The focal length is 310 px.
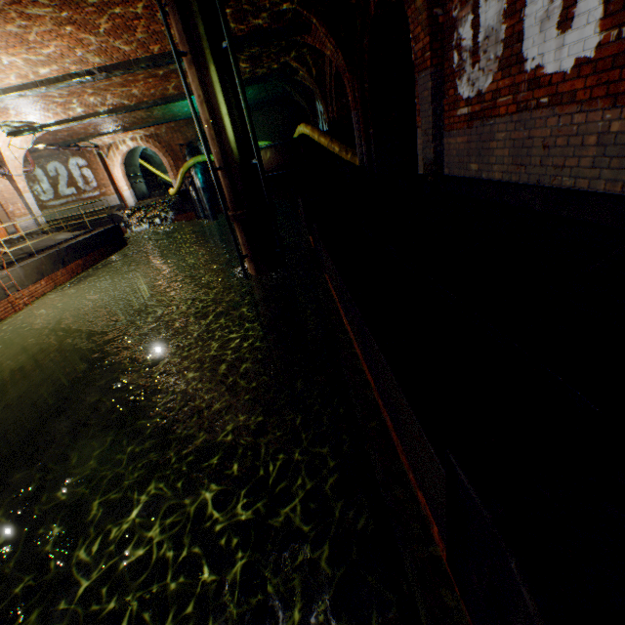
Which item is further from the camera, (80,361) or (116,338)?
(116,338)

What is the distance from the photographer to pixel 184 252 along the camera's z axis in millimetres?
22859

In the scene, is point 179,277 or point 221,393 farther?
point 179,277

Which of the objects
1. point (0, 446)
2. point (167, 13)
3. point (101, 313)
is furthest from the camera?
point (101, 313)

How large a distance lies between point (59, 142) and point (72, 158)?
5607mm

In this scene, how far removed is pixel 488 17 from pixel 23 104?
14.3m

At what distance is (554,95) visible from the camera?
3057 mm

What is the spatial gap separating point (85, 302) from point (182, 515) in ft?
33.7

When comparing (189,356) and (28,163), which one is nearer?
(189,356)

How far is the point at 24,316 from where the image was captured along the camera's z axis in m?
10.3

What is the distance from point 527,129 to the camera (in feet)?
11.3

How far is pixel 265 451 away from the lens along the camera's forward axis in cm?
827

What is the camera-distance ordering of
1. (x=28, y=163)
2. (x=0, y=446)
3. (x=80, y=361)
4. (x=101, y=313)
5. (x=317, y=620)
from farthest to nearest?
(x=28, y=163), (x=101, y=313), (x=80, y=361), (x=0, y=446), (x=317, y=620)

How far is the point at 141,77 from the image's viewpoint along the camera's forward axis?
10.7m

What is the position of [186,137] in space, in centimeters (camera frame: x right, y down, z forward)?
(-875, -1212, 2161)

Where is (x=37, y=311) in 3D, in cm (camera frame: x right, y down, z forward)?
(-954, -5, 1084)

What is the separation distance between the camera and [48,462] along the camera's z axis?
892 centimetres

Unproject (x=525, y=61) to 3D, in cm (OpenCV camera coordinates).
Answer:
(224, -265, 329)

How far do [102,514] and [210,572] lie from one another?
3520 millimetres

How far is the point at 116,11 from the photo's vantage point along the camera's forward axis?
252 inches

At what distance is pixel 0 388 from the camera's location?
9031mm

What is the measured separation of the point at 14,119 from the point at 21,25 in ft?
25.7

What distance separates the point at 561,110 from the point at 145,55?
31.4ft
